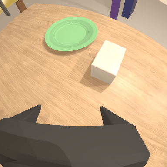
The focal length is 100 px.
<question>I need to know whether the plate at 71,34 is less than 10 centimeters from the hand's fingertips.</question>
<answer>no</answer>
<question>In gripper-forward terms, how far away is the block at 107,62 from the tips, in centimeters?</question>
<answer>The block at 107,62 is 8.9 centimeters ahead.</answer>
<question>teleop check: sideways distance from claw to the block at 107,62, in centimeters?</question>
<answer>My estimate is 6.8 centimeters right.</answer>
